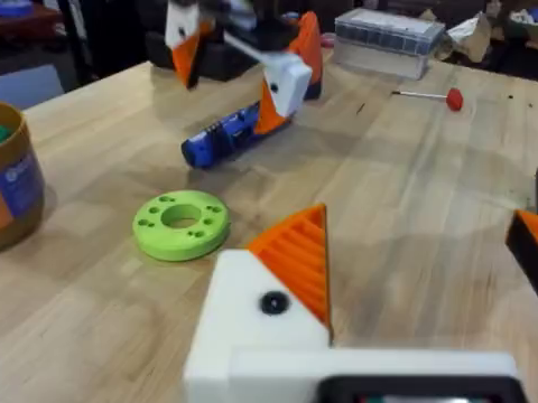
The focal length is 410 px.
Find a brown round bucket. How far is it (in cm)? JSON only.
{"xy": [5, 179], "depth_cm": 34.1}
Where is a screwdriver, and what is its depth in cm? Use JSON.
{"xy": [453, 100], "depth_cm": 70.5}
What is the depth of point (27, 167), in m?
0.364
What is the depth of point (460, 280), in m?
0.387
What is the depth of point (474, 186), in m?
0.520
